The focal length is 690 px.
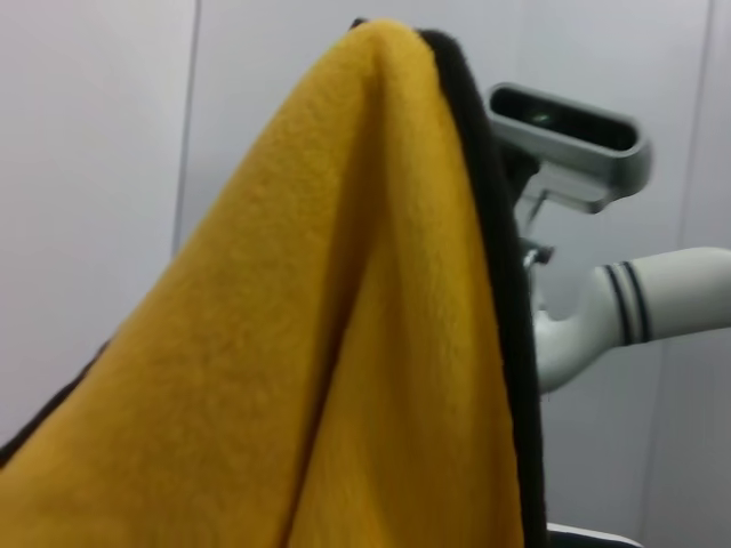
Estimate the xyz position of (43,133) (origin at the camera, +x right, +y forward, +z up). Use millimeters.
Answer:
(-255, 571, 117)

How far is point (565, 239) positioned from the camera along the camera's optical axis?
0.855m

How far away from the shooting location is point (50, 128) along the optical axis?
0.578 m

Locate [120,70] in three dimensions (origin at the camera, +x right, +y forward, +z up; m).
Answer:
(-0.223, 0.659, 0.195)

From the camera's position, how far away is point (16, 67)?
531 millimetres

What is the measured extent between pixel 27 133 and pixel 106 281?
17.4 cm

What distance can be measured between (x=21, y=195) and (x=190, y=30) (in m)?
0.319

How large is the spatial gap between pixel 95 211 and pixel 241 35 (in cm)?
28.5

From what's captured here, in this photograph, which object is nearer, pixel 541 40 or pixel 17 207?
pixel 17 207

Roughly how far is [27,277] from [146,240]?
0.587ft

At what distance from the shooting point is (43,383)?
61.1 centimetres

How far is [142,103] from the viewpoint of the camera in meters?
0.702

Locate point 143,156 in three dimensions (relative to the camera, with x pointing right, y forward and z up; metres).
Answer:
(-0.220, 0.717, 0.123)

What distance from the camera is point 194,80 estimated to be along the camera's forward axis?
802mm

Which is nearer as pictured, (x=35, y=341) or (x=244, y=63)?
(x=35, y=341)

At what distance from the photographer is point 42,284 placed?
59.2 cm

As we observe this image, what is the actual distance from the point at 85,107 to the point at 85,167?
52 millimetres

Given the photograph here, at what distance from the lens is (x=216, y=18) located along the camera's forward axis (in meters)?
0.798

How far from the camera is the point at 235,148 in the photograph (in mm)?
807

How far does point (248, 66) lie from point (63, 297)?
34.4 centimetres
